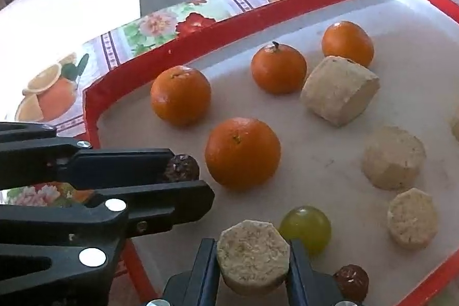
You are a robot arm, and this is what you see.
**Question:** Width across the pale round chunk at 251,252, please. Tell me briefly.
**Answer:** Looks like 2.4 centimetres.

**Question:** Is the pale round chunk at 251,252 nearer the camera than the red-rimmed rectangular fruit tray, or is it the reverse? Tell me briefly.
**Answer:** The pale round chunk is the nearer one.

